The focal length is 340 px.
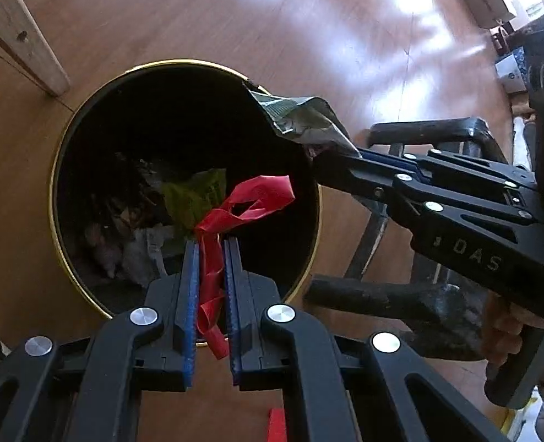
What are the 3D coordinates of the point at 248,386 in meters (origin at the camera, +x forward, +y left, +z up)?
(0.075, 0.004, -0.040)

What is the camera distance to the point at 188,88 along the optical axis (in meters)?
0.309

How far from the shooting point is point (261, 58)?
66.4cm

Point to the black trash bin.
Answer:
(117, 117)

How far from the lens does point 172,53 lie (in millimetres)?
550

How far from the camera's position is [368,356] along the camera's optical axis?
76 mm

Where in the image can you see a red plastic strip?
(244,195)

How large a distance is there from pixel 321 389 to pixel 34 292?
0.493m

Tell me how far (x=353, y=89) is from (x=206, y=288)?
0.821 m

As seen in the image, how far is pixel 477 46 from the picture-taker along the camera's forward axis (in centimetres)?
164.0

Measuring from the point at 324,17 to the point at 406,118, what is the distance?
0.386 metres

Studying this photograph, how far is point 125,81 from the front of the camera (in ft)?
0.779

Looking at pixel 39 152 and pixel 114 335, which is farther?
pixel 39 152

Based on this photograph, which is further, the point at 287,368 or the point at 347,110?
the point at 347,110

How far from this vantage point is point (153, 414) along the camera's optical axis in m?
0.483

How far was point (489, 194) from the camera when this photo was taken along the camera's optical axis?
0.157 meters

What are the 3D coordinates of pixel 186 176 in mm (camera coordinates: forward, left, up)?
(448, 116, 59)

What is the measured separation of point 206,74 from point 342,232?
0.509 metres

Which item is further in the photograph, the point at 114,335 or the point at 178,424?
the point at 178,424
